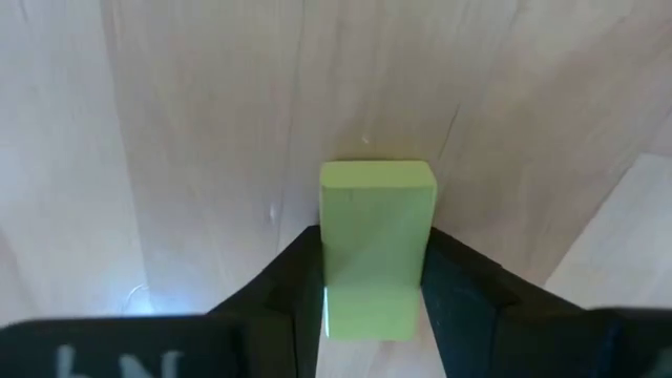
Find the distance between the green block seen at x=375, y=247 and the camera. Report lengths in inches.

3.6 inches.

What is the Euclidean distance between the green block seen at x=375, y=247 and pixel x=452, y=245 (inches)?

0.8 inches.

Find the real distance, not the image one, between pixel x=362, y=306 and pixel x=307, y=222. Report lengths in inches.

1.2 inches.

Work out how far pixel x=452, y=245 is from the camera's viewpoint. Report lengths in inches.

3.4 inches.

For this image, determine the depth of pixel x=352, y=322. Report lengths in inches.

4.1 inches.

